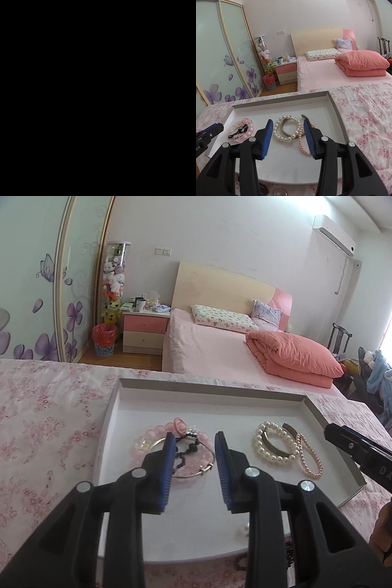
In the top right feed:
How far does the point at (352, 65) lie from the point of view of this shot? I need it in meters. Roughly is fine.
0.80 meters
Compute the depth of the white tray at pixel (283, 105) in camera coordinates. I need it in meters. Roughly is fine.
0.27 meters
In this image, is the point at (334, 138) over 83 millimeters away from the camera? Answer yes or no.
Yes
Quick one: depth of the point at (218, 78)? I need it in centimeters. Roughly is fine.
89 centimeters
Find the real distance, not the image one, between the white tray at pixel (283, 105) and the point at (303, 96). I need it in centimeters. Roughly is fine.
6 centimeters
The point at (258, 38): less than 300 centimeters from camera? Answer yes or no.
Yes
